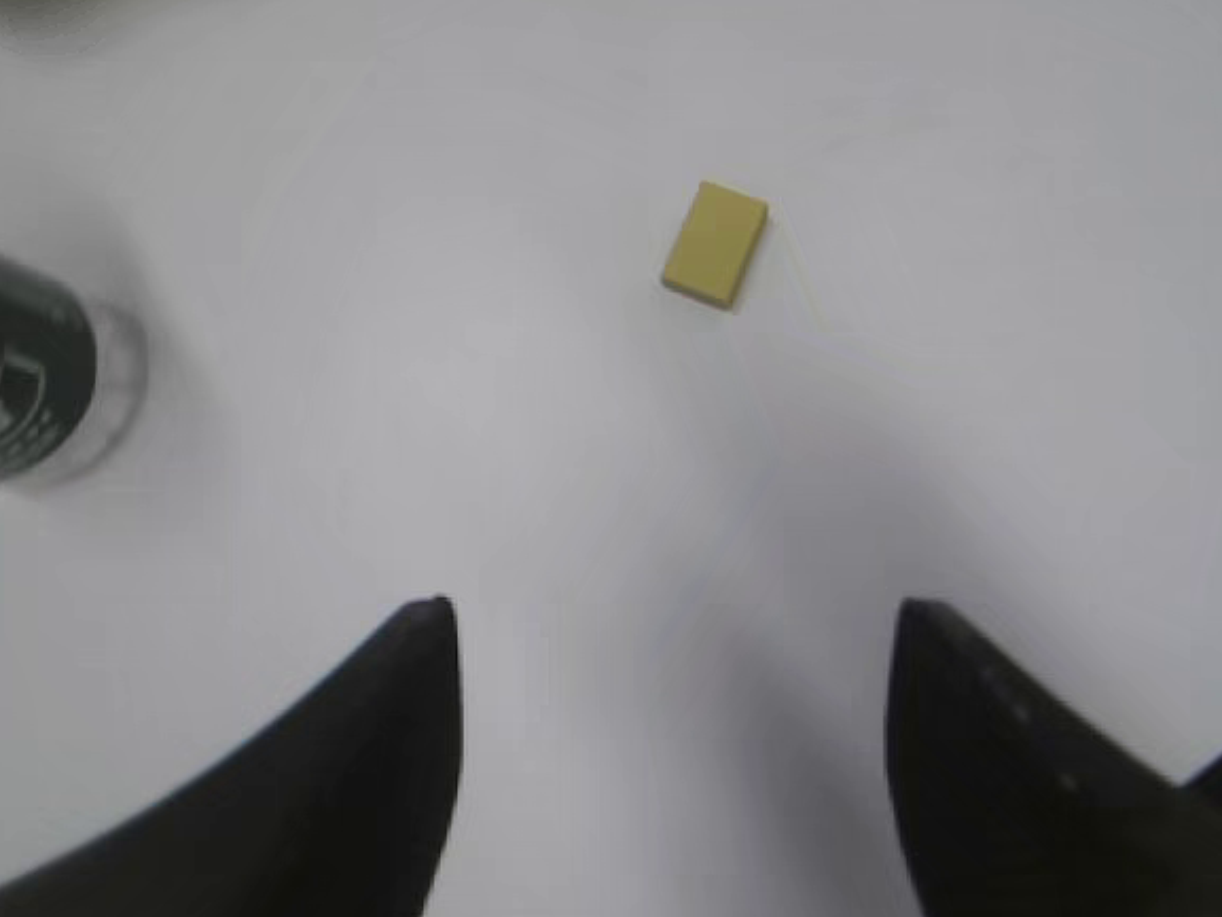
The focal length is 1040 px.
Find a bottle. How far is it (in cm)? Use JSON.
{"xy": [24, 363], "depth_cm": 24.9}
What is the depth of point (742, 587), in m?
0.283
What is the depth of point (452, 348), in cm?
30.1
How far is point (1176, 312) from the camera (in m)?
0.291
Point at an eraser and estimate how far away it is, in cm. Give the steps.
Location: (714, 246)
Opposite edges: (694, 299), (737, 191)
Size in the image = sqrt((737 - 694)^2 + (299 - 191)^2) = 116 px
Physical size: about 3.3 cm
Distance from the camera = focal length * physical size / size in the image = 1040 * 3.3 / 116 = 29.6 cm
